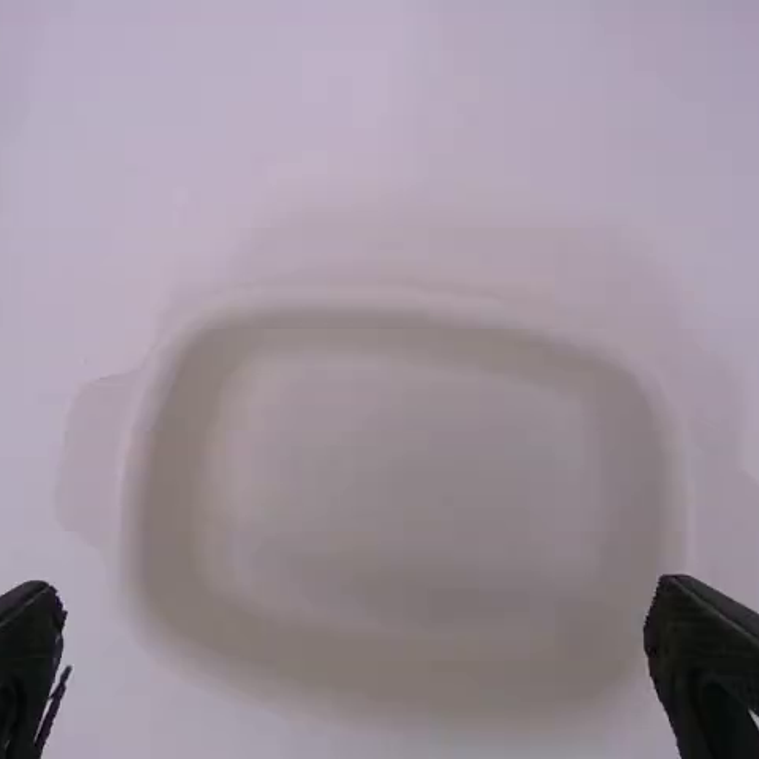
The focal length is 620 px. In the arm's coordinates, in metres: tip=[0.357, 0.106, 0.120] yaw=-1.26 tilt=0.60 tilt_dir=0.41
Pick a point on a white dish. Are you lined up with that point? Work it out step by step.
White dish: pixel (400, 476)
Going straight down, the gripper lands at: (386, 530)
Gap right in the image ≈ 0.006 m
Gap up in the image ≈ 0.021 m
Image right, in the arm's axes = (cos(yaw), sin(yaw)) = (cos(-1.26), sin(-1.26)) = (0.306, -0.952)
Image up, in the arm's axes = (-sin(yaw), cos(yaw)) = (0.952, 0.306)
Move = gap right × image right + gap up × image up = 0.006 × (0.306, -0.952) + 0.021 × (0.952, 0.306) = (0.022, 0.001) m
New position = tip + move = (0.357, 0.106) + (0.022, 0.001) = (0.379, 0.107) m
Distance to move = √(0.022² + 0.001²) = 0.022 m
Lined up (within 0.02 m)? 0.022 ≥ 0.02, so no
